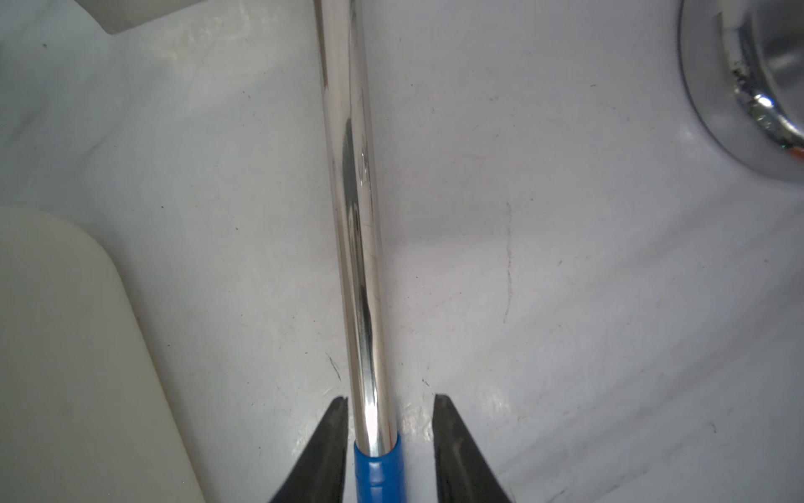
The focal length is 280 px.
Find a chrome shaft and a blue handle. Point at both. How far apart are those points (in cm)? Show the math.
Chrome shaft: pixel (347, 35), depth ~ 13.4 cm
Blue handle: pixel (381, 472), depth ~ 14.1 cm
Difference in the image plane ~ 19.9 cm
Depth difference = 14.1 - 13.4 = 0.7 cm
Straight-line distance = sqrt(difference in the image plane**2 + depth difference**2) = sqrt(19.9**2 + 0.7**2) = 19.9 cm
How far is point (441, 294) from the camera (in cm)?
15.7
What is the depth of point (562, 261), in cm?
15.4
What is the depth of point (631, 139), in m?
0.15
